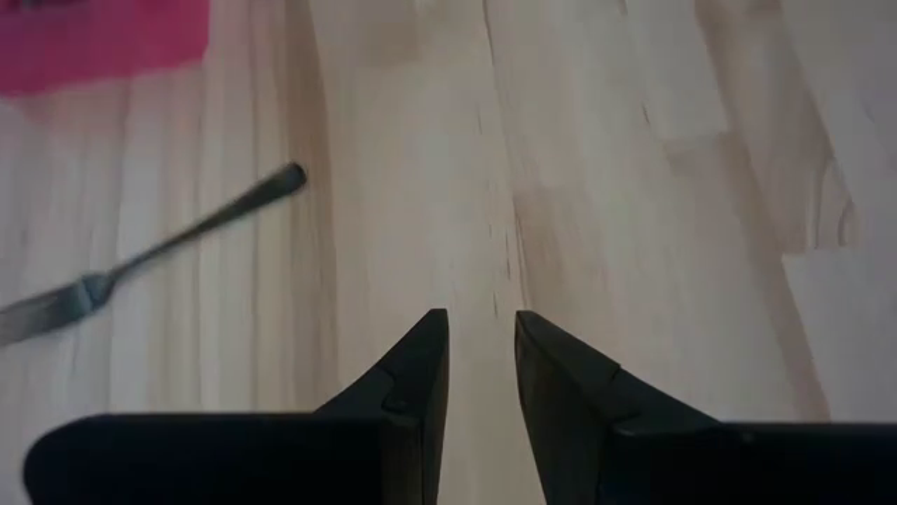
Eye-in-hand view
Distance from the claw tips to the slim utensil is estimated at 31.5cm.
